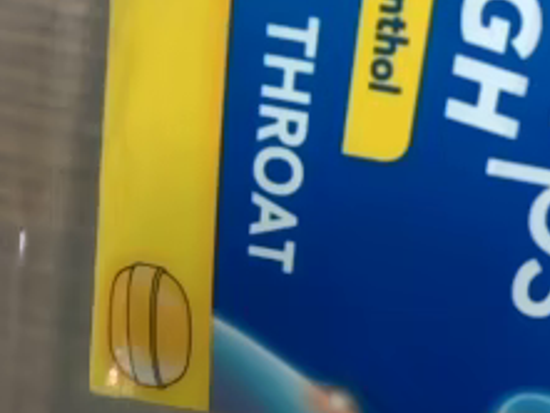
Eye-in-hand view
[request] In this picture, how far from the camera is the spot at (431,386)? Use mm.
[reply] 76
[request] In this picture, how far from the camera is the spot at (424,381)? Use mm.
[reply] 76
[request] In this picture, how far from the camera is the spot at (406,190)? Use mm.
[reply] 70
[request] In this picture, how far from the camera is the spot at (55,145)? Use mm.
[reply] 116
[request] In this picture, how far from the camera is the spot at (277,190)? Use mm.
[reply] 72
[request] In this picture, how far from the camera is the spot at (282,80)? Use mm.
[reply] 69
